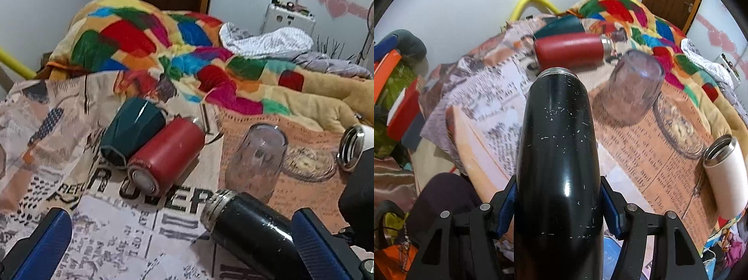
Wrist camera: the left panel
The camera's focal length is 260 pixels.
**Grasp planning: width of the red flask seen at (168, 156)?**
about 6cm

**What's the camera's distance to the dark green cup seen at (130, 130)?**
about 33cm

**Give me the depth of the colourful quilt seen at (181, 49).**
about 92cm

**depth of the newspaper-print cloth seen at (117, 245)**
about 27cm

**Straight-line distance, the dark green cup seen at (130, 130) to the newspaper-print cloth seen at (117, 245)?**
about 14cm

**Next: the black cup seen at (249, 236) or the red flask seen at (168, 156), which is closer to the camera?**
the black cup

